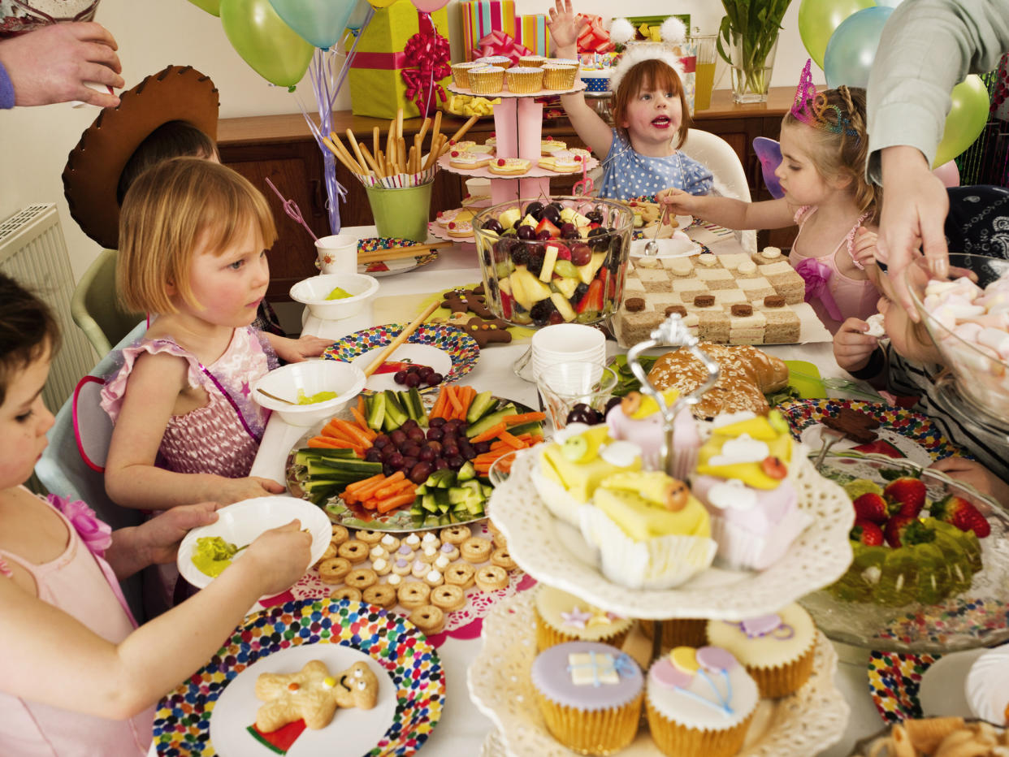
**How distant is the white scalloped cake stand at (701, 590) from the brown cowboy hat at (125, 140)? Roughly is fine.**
Approximately 4 ft

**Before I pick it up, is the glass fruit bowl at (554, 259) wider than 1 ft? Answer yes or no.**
No

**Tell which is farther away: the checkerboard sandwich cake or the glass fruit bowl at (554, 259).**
The checkerboard sandwich cake

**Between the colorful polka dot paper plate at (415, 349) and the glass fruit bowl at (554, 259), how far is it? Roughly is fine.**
Approximately 1 ft

